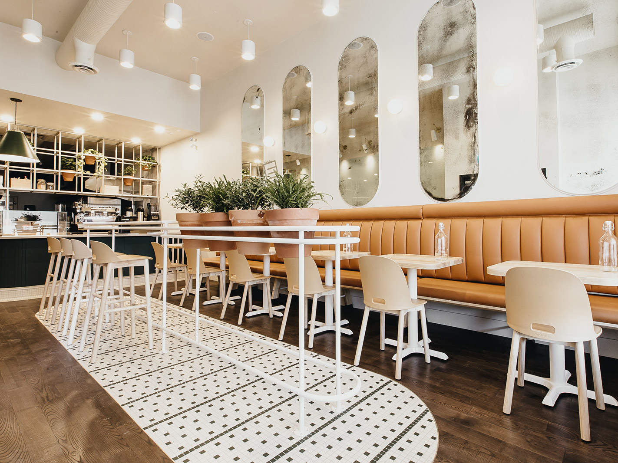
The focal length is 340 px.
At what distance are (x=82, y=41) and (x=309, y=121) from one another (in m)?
3.21

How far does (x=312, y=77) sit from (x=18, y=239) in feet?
16.1

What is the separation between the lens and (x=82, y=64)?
4.64m

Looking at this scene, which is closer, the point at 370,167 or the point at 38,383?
the point at 38,383

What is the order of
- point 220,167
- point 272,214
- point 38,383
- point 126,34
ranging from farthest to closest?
point 220,167, point 126,34, point 38,383, point 272,214

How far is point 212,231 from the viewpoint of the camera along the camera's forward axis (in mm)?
2213

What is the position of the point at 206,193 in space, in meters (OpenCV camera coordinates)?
(-0.65, -0.24, 2.20)

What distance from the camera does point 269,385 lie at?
2.28 metres

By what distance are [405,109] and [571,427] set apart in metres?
3.36

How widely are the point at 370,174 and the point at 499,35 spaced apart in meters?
1.93

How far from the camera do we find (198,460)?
1543mm

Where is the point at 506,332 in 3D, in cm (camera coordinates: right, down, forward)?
(186, 95, 319)

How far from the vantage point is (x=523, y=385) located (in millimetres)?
2228

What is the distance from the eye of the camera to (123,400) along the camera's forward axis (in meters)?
2.09

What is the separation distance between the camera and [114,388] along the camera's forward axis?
224 centimetres

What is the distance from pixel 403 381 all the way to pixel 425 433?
0.59 meters

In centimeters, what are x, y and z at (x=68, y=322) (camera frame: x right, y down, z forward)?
(-245, 92, 356)

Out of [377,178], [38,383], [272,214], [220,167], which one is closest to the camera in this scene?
[272,214]

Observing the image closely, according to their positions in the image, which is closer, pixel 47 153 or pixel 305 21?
pixel 305 21

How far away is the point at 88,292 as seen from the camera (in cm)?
390

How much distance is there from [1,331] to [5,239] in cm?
212

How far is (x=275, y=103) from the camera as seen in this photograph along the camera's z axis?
18.8ft

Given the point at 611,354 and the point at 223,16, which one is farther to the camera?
the point at 223,16
